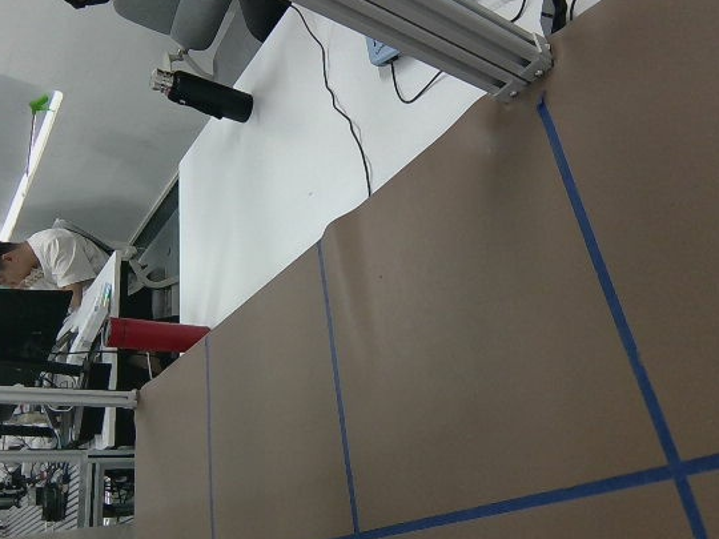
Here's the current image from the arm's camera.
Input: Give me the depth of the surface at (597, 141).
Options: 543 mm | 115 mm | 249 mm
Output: 543 mm
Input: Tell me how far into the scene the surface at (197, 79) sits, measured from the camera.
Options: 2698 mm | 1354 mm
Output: 1354 mm
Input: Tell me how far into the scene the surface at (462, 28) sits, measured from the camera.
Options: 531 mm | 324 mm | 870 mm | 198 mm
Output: 531 mm
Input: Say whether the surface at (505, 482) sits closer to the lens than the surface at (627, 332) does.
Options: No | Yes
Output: No
